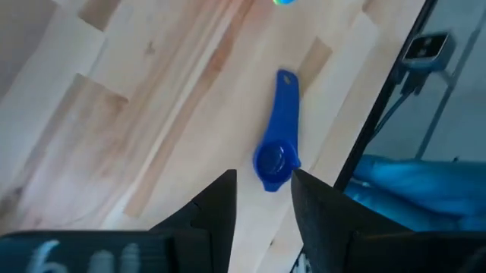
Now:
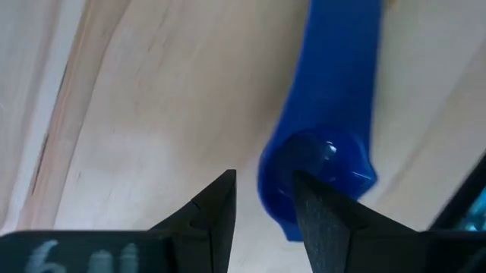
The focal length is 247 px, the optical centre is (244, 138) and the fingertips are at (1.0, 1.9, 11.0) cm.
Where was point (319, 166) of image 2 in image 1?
[278, 160]
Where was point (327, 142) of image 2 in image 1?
[280, 148]
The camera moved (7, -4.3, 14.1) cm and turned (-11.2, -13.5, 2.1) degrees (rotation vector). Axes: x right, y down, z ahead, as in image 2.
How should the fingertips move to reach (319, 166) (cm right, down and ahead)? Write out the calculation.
Match in image 1: (278, 160)
Lens distortion: small
Without the rotation = (278, 160) rotated by (11.2, 13.5, -2.1) degrees = (341, 109)
Shift in y = 109 - 166 = -57 px
Pixels from centre = 109 - 138 = -29 px
Depth = (focal length · move down - pixels from centre · move ahead) / shift = (247 · (-4.3) - (-29) · 14.1) / (-57) = (-1062.1 - (-408.9)) / (-57) = -653.2 / (-57) = 11.5 cm
Right of the camera = (x - centre x) · depth / focal length = (319 - 244) · 11.5 / 247 = 3.5 cm
Down from the camera = (y - centre y) · depth / focal length = (166 - 138) · 11.5 / 247 = 1.3 cm
From the fingertips = (right, down, depth) - fingertips = (3.5, 1.3, 11.5) - (1.0, 1.9, 11.0) = (2.5, -0.6, 0.5) cm
Between the fingers? maybe
